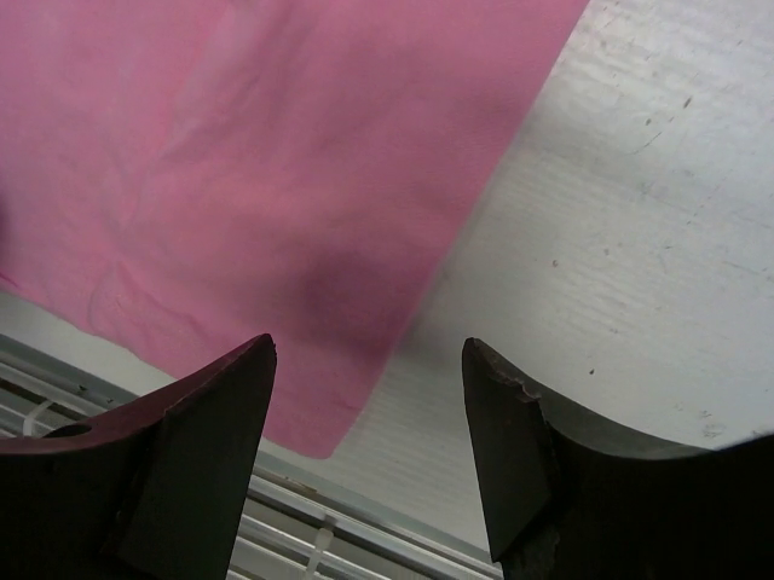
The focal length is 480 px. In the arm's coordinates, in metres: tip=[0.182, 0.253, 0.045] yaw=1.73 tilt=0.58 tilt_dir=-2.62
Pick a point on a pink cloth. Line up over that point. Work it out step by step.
Pink cloth: at (226, 172)
Going straight down, the gripper lands at: (388, 315)
Gap right in the picture: about -0.059 m
Gap up in the picture: about 0.051 m
Picture right, in the arm's axes = (cos(yaw), sin(yaw)) = (cos(1.73), sin(1.73)) = (-0.159, 0.987)
Picture up, in the arm's axes = (-sin(yaw), cos(yaw)) = (-0.987, -0.159)
Move = gap right * picture right + gap up * picture up = -0.059 * (-0.159, 0.987) + 0.051 * (-0.987, -0.159) = (-0.041, -0.066) m
New position = tip + move = (0.182, 0.253) + (-0.041, -0.066) = (0.141, 0.187) m
Length of the move = sqrt((-0.041)^2 + (-0.066)^2) = 0.078 m
Lined up to begin with (within 0.02 m)? 0.078 >= 0.02, so no
